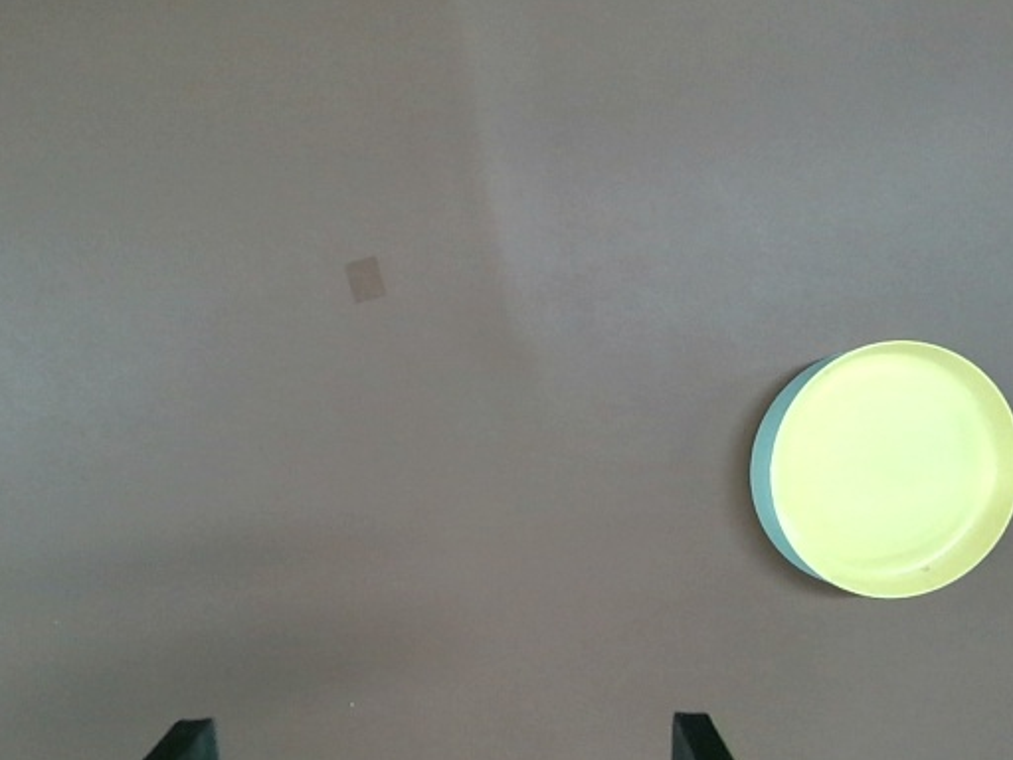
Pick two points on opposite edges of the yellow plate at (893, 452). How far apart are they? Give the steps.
Physical size ≈ 18.9 cm
Edge pixels: (857, 348), (918, 592)
Apparent size = √((918 - 857)² + (592 - 348)²) = 252 px
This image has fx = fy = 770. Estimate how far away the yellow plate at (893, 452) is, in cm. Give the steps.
Distance = focal length · physical size / apparent size = 770 · 18.9 / 252 = 57.7 cm
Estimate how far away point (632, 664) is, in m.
0.585
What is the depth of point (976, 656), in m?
0.594
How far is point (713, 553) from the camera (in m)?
0.581
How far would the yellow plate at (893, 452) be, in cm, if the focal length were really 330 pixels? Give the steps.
Distance = focal length · physical size / apparent size = 330 · 18.9 / 252 = 24.7 cm
